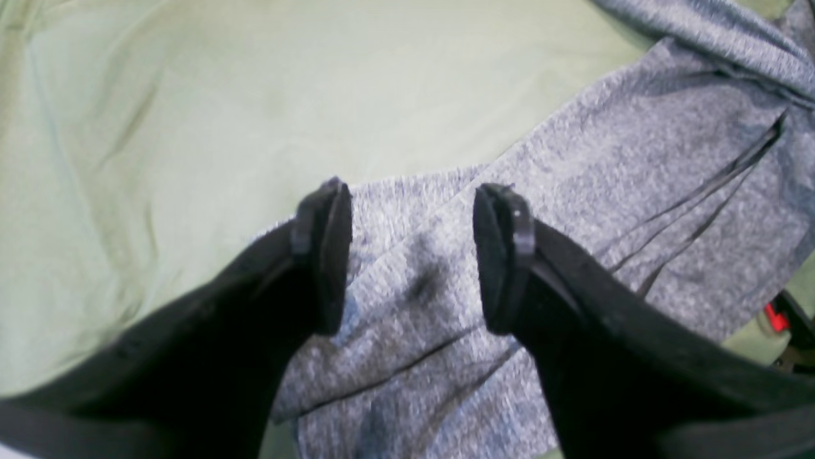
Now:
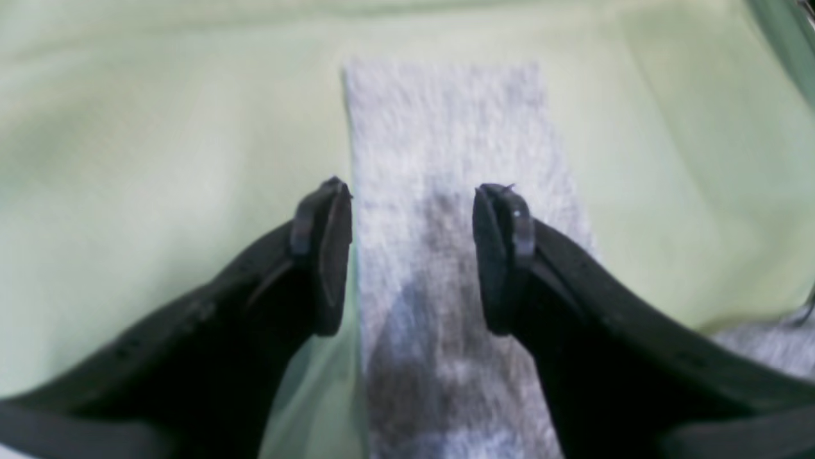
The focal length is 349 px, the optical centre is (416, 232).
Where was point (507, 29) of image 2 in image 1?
out of view
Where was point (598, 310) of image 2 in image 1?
on the gripper
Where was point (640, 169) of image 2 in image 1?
out of view
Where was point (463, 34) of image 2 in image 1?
out of view
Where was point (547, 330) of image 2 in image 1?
on the gripper
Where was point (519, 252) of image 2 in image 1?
on the gripper
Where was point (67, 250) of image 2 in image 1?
[326, 17]
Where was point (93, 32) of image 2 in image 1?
out of view
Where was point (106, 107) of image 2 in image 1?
out of view
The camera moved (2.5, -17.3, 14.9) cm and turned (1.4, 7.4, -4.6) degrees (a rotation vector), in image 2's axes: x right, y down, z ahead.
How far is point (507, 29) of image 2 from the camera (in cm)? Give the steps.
In image 1: out of view, so can't triangulate
Depth ≈ 18.7 cm
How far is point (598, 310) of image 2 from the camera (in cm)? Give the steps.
In image 1: it moves with the camera, so can't triangulate
Depth ≈ 6.3 cm
